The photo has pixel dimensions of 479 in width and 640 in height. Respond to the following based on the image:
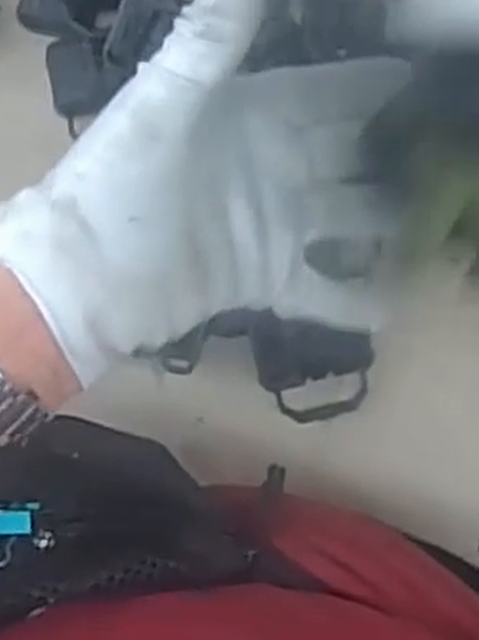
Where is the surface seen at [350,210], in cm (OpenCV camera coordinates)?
(4.2, -4.2, 36.2)

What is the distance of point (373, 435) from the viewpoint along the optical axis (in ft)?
1.975

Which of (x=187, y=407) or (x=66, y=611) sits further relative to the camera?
(x=187, y=407)

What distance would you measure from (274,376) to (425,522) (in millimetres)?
133

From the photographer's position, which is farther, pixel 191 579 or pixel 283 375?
pixel 283 375

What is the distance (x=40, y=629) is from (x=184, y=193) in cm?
15.6

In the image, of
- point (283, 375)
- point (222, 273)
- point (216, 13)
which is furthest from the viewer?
point (283, 375)

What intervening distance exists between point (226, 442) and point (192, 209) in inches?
12.80

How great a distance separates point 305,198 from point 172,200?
0.078m

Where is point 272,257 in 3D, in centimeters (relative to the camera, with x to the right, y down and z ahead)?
(1.3, -2.4, 35.6)

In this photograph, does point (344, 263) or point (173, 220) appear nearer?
point (173, 220)

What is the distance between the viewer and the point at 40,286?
30.2 centimetres

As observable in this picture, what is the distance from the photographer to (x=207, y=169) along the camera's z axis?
0.309 m

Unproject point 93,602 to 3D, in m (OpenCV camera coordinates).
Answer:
(-0.051, 0.099, 0.347)

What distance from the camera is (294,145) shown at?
0.349 metres

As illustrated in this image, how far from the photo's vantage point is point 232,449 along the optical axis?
613 millimetres

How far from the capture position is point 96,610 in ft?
1.123

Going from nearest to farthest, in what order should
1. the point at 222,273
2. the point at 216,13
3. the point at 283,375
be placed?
1. the point at 216,13
2. the point at 222,273
3. the point at 283,375

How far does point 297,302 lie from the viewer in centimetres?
37.6

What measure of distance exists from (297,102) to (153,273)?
0.089 m

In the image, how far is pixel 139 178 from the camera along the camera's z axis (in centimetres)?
29.1

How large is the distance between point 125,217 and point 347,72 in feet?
0.405

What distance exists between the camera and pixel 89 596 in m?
0.349
